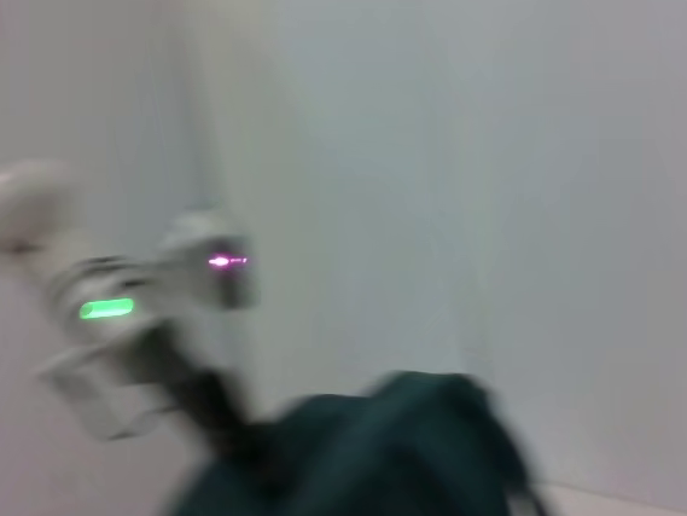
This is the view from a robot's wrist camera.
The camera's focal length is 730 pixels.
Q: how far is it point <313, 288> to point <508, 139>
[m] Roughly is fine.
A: 0.44 m
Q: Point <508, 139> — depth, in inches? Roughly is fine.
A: 26 in
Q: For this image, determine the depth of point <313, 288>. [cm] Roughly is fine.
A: 103 cm
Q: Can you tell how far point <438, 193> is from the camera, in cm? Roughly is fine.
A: 77 cm
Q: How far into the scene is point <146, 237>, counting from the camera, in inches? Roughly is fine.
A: 52 in
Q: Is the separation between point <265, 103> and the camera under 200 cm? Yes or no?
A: yes
